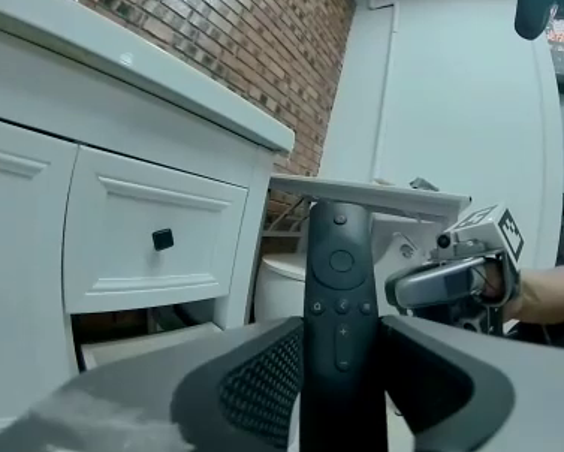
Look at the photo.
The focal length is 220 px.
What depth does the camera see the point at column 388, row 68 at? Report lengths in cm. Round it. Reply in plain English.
Seen from the camera, the point at column 388, row 68 lies at a depth of 120 cm.
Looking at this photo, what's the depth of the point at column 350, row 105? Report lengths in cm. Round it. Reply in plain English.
The photo places the point at column 350, row 105 at a depth of 137 cm.
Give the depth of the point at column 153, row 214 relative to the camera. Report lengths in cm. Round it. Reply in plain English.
The point at column 153, row 214 appears at a camera distance of 34 cm.
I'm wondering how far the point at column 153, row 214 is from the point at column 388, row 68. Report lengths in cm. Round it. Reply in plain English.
The actual distance between the point at column 388, row 68 and the point at column 153, row 214 is close to 163 cm.
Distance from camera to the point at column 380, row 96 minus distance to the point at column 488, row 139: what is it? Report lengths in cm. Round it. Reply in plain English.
How much farther the point at column 380, row 96 is than the point at column 488, row 139 from the camera: 41 cm.
